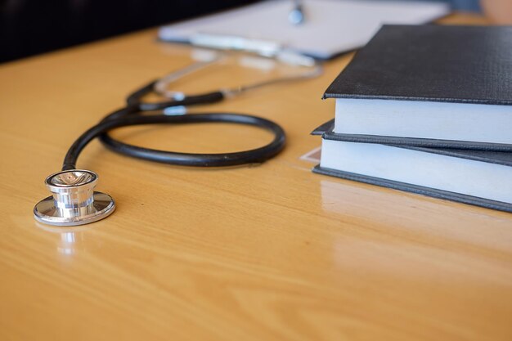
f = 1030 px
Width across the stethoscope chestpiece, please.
About 4.4 cm
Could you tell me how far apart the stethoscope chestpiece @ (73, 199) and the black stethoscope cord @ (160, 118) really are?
About 16.1 cm
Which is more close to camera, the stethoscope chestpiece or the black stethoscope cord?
The stethoscope chestpiece
